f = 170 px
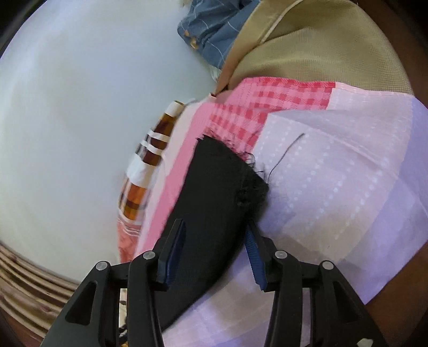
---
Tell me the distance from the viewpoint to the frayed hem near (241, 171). It's 15.5 centimeters away.
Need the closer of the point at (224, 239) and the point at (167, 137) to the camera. I'd say the point at (224, 239).
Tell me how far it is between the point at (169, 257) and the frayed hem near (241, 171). That's roughly 10.5 centimeters.
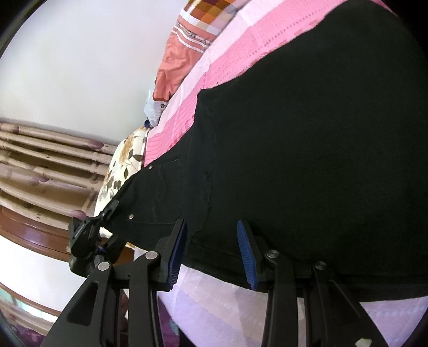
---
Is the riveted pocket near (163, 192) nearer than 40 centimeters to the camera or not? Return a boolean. True
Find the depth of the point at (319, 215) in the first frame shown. Roughly 9.0 centimeters.
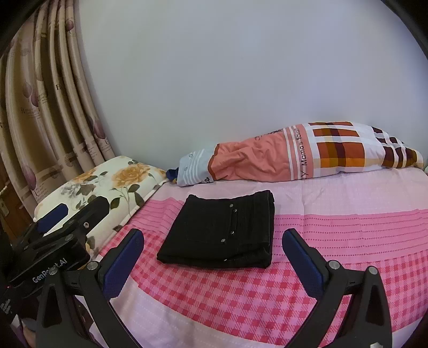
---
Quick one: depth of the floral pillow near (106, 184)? Estimated at 59.2 centimeters.
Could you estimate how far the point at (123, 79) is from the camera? About 66.0 centimeters.
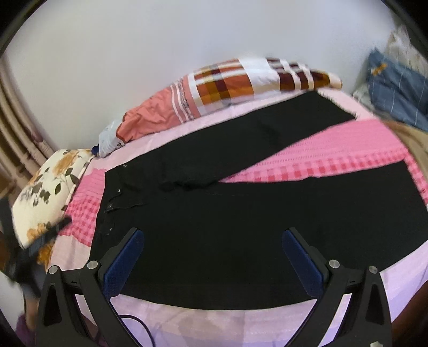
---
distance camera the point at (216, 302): 18.4 centimeters from the camera.
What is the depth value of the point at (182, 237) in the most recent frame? The point at (182, 237) in the most recent frame sits about 26.4 centimeters away.
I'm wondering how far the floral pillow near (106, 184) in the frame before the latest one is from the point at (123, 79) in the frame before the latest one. Roughly 56.0 centimeters in a straight line.
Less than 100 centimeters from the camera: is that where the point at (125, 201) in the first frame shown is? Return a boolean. True
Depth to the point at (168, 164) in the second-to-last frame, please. I'd say 87.9 centimeters.
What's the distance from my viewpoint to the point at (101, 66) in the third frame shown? About 63.6 centimeters from the camera.
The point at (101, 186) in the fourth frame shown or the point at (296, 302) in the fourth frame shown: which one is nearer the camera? That's the point at (296, 302) in the fourth frame shown.
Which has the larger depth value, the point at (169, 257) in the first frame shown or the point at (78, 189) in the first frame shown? That would be the point at (78, 189) in the first frame shown.
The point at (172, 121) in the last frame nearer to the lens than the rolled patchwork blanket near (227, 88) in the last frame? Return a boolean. False
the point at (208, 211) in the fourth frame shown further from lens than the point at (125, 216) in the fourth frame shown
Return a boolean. False
